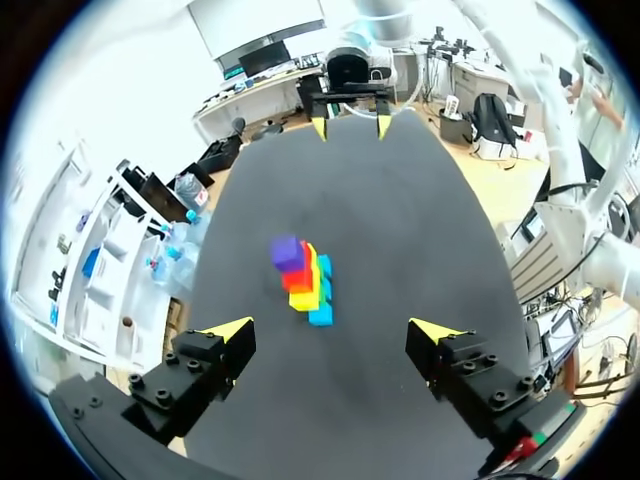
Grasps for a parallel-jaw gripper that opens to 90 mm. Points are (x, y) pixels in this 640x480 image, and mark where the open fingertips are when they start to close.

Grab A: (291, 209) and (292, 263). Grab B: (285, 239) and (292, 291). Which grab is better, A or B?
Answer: B

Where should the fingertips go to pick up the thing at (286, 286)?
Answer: [[269, 276], [319, 245]]

